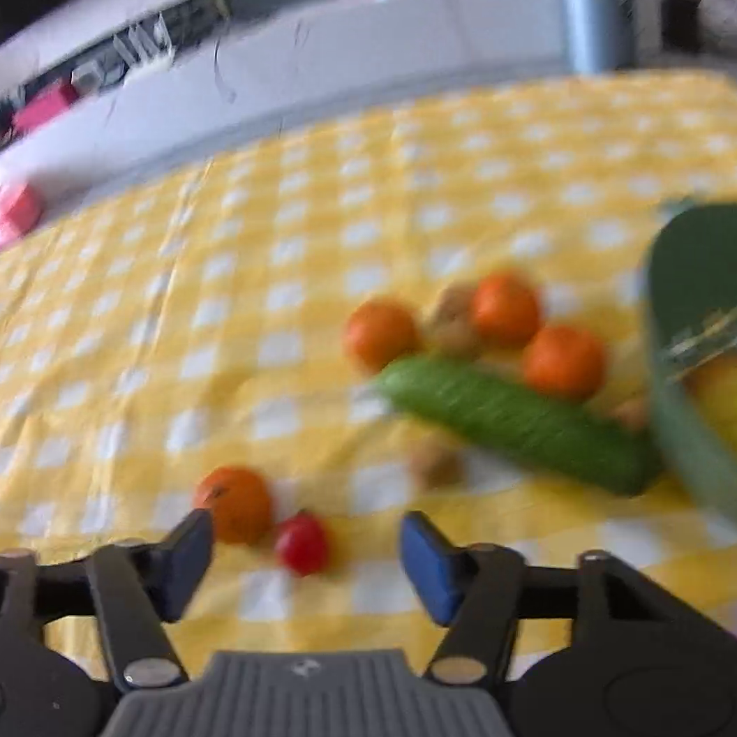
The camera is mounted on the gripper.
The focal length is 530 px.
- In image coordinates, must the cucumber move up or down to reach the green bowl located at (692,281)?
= up
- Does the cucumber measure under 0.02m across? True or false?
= false
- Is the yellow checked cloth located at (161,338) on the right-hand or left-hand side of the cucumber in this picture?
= left
